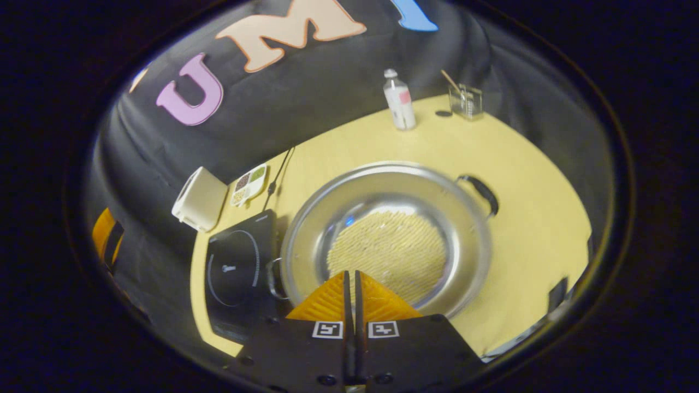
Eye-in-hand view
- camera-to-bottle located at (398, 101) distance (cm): 33
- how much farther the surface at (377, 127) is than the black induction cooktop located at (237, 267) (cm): 20
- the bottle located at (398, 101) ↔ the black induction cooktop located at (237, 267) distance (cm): 54
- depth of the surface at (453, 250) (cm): 20
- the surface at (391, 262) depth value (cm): 24
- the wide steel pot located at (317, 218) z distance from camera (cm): 27
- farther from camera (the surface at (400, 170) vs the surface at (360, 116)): surface at (360, 116)
